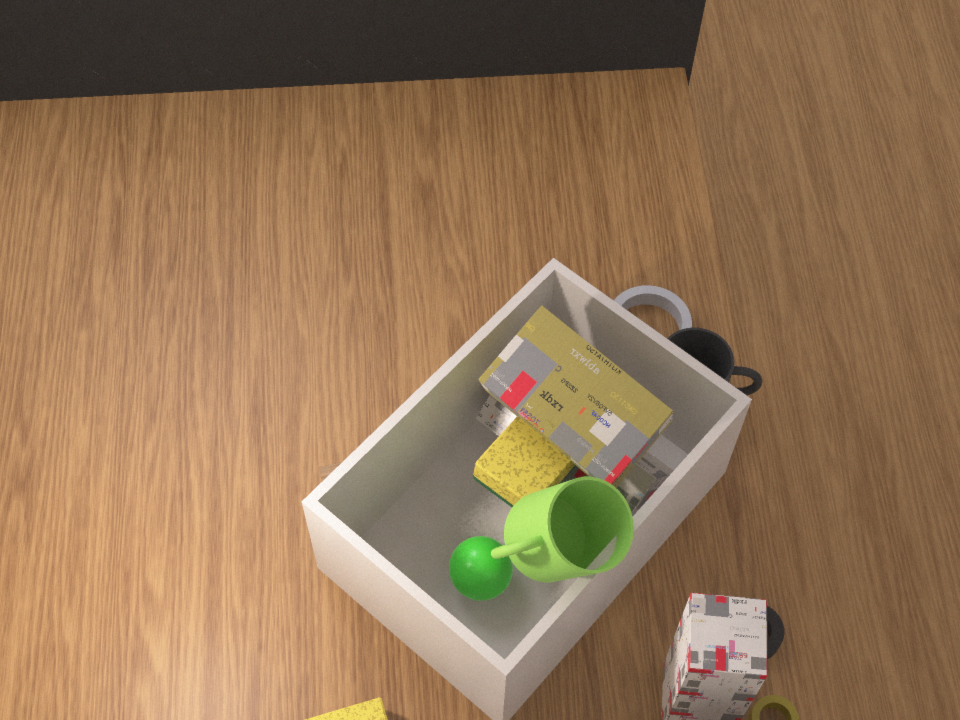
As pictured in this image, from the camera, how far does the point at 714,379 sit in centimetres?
142.3

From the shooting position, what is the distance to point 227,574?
1.493 m

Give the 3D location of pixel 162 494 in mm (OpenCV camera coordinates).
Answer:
(-349, 148, 1539)

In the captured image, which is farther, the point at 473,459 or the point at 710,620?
the point at 473,459

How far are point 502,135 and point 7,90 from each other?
639 mm

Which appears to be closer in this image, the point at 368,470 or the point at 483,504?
the point at 368,470

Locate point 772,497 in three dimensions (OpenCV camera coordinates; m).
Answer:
(0.522, 0.245, 2.500)

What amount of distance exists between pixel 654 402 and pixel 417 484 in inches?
12.20

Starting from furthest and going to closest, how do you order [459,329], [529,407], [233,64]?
1. [233,64]
2. [459,329]
3. [529,407]

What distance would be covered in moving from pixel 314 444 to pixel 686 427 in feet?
1.357

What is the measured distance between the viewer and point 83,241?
1.709 metres

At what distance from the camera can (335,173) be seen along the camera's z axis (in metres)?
1.764

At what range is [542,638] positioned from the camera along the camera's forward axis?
4.251 feet

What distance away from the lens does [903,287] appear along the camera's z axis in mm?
2728

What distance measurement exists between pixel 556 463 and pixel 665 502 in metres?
0.117

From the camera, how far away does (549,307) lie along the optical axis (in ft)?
5.084

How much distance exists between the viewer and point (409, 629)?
1.400m
